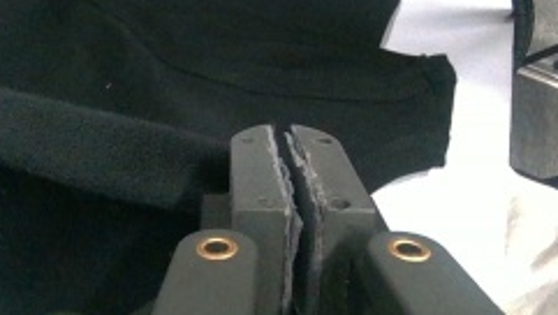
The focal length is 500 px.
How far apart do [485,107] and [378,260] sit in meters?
0.206

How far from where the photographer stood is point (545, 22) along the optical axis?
145.8 centimetres

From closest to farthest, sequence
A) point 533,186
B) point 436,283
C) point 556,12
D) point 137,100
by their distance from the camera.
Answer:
point 436,283 → point 137,100 → point 533,186 → point 556,12

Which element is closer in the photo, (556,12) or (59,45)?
(59,45)

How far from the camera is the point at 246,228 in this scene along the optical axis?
3.32 inches

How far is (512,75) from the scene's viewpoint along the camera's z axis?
10.87 inches

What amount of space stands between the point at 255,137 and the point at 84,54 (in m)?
0.128

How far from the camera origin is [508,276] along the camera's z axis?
0.294 meters

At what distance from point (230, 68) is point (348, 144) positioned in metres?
0.064

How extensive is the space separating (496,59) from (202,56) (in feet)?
0.526

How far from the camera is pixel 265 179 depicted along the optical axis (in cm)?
9.4

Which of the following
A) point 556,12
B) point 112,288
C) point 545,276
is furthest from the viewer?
point 556,12

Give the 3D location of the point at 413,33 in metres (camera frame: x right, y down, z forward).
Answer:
(0.072, -0.068, 0.278)

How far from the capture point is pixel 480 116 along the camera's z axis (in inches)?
9.90

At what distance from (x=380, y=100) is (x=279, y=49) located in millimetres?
55

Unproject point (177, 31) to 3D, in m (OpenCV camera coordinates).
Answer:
(-0.049, -0.061, 0.236)

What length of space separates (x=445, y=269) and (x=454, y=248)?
0.144 meters

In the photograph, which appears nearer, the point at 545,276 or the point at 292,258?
the point at 292,258

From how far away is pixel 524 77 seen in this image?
1335 mm

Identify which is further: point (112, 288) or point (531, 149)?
point (531, 149)

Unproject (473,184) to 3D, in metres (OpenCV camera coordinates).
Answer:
(0.084, 0.011, 0.227)

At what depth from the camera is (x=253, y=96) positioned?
22.4 cm

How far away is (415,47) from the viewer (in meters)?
0.272
